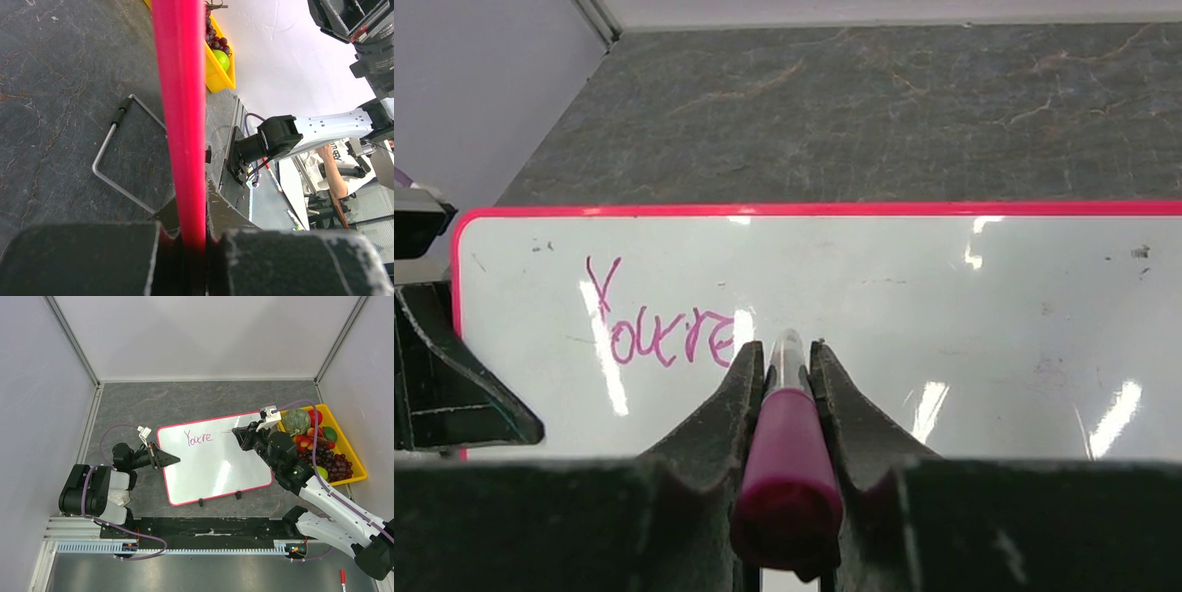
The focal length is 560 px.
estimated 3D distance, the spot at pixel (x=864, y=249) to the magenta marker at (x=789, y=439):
175 mm
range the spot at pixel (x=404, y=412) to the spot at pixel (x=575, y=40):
685 mm
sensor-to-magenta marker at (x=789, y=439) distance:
84 mm
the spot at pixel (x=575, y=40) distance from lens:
833 mm
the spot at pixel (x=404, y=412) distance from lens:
331 mm
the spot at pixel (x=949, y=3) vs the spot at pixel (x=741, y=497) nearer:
The spot at pixel (x=741, y=497)
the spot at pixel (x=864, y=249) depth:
250 mm
